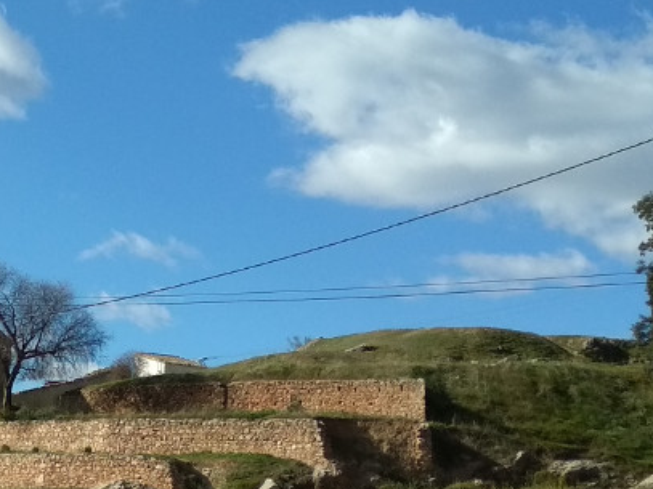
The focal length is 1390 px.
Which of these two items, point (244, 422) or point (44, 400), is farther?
point (44, 400)

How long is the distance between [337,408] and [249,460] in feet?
17.7

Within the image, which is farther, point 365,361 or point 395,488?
point 365,361

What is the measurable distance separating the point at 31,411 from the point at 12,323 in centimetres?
603

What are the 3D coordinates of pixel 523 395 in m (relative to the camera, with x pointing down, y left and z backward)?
(4.44, -5.81, -40.60)

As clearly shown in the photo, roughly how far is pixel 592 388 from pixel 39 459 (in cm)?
1674

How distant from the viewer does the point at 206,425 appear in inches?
1394

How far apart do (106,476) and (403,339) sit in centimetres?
2420

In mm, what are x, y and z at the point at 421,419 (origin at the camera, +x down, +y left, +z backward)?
(4626, -2503, -36525)

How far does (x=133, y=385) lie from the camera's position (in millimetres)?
42530

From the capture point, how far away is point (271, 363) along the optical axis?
4637cm

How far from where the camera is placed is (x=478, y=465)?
3492 cm

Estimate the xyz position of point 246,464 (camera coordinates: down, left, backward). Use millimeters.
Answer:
(5236, 1907, -32970)

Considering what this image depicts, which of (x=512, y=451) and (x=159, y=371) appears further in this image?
(x=159, y=371)

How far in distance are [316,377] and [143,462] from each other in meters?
10.7

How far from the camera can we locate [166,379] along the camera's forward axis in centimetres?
4320

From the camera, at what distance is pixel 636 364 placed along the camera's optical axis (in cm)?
4720

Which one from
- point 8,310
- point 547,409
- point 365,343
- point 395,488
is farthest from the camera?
point 365,343

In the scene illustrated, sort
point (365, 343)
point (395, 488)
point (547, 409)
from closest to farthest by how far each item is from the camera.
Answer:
point (395, 488), point (547, 409), point (365, 343)

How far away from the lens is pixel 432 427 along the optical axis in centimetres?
3524

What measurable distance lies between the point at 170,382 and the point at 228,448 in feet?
27.7

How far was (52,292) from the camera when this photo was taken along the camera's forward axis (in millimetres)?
48636

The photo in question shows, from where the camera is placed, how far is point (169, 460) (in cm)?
3228
